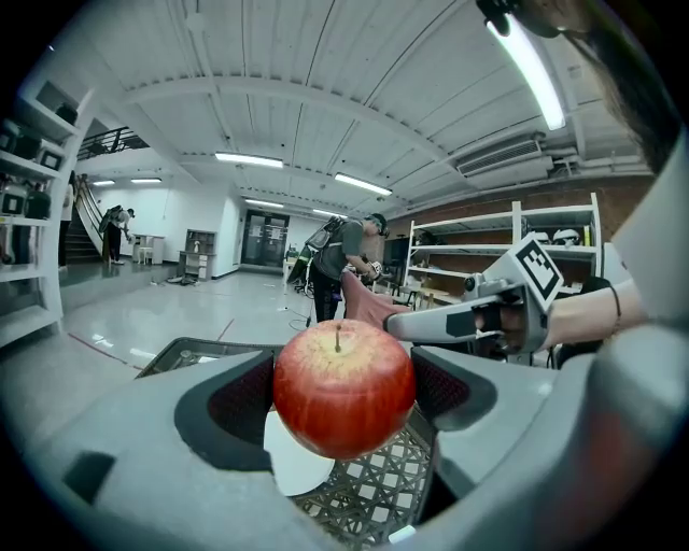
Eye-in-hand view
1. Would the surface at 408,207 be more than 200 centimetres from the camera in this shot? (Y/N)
Y
